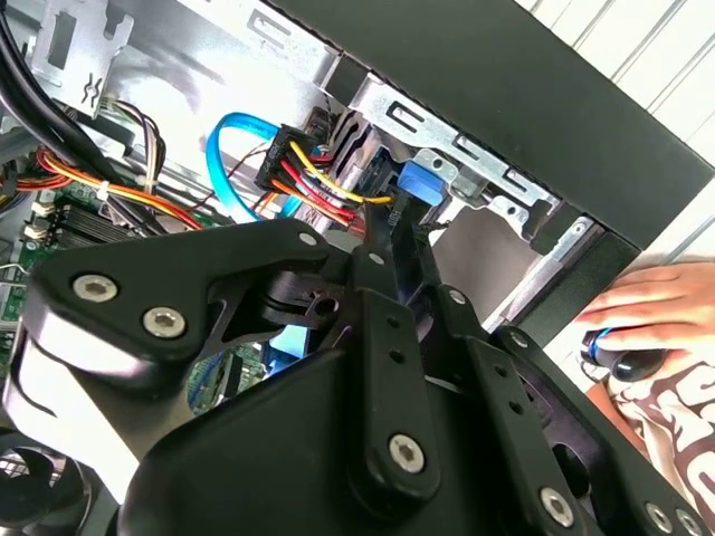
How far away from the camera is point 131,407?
66 mm

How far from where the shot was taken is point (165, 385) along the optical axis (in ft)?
0.224

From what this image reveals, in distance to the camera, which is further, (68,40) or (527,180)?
(68,40)

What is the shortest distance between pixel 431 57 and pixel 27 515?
380mm

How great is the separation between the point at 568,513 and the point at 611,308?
0.358 metres

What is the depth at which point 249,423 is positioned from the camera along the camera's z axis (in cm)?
6.5

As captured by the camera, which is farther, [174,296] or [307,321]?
[307,321]

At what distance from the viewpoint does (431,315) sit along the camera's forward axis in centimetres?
12.1

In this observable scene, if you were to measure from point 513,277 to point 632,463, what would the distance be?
10.2cm

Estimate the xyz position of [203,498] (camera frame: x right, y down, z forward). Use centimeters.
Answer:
(-1.8, 2.8, 5.3)

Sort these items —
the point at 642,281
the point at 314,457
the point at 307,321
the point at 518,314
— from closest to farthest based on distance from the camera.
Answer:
the point at 314,457 → the point at 307,321 → the point at 518,314 → the point at 642,281

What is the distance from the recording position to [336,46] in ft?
0.409

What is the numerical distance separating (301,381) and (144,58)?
0.906ft

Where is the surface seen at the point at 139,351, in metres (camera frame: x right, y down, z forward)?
(-0.031, 0.012, 0.063)

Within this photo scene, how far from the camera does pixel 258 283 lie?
0.101m

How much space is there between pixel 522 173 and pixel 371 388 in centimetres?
10.8

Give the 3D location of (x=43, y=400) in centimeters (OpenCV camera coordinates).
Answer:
(-5.2, 2.2, 7.2)

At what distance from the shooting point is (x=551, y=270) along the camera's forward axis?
0.563 ft

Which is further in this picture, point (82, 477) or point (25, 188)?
point (82, 477)

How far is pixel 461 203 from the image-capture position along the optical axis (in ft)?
0.552

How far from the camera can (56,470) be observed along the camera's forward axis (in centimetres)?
33.6

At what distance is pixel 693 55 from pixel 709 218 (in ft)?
0.450

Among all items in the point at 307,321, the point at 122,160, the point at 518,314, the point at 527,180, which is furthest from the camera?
the point at 122,160
